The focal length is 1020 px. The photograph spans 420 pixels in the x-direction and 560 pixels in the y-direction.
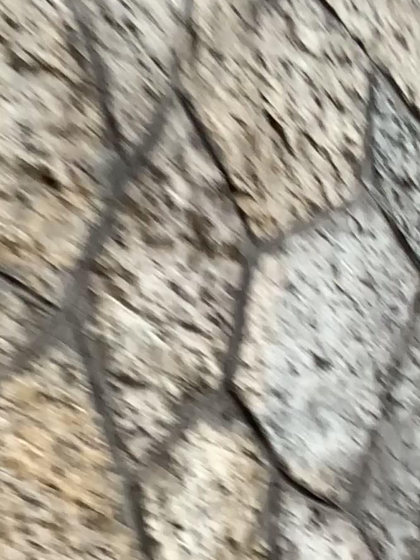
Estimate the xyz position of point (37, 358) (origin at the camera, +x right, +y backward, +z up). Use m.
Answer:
(-0.20, -1.16, -0.09)

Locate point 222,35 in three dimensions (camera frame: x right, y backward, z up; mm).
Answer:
(16, -1439, 335)

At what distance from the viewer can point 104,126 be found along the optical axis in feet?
4.17

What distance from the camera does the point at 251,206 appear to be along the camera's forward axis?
142cm

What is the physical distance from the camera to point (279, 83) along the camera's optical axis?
151cm

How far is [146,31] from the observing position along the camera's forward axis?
1344mm

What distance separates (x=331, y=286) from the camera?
153 centimetres

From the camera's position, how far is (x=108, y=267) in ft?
4.09

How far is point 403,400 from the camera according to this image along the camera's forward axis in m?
1.63

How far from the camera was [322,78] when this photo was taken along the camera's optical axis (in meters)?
1.58

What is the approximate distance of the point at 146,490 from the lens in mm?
1247

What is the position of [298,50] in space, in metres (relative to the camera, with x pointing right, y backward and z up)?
(0.13, -1.55, 0.34)
